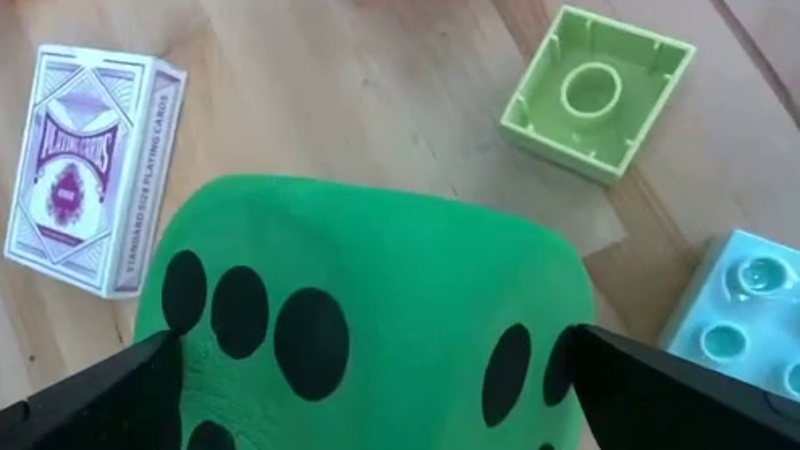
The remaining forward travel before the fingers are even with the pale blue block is 6 millimeters.
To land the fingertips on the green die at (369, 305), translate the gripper 6 millimeters left, 23 millimeters up and 25 millimeters back.
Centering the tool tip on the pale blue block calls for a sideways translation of 82 millimeters right.
